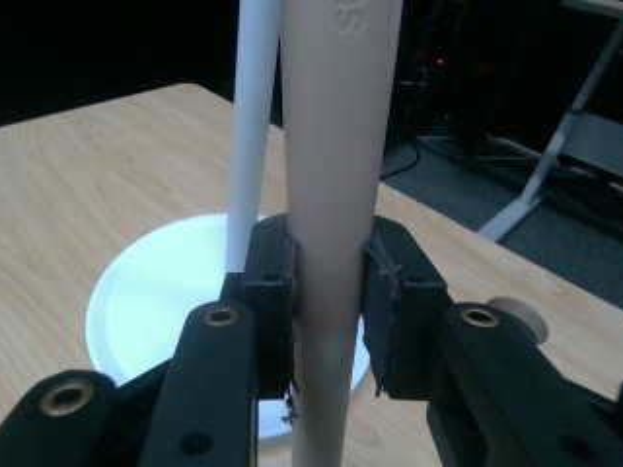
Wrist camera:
[INFO] range to the point at column 563, row 222: 156.5cm
[INFO] depth reading for the point at column 497, row 197: 168.1cm
[INFO] dist the point at column 353, row 294 to the point at column 252, row 215: 18.5cm
[INFO] foreground pick, the point at column 252, row 215 vs the point at column 353, row 294: the point at column 353, row 294
[INFO] distance from camera to the point at column 606, row 104: 151.8cm
[INFO] estimated 3D distance, the point at column 563, row 222 to the point at column 497, row 197: 23.8cm
[INFO] Distance (the point at column 176, row 320, the point at column 372, row 251): 23.6cm
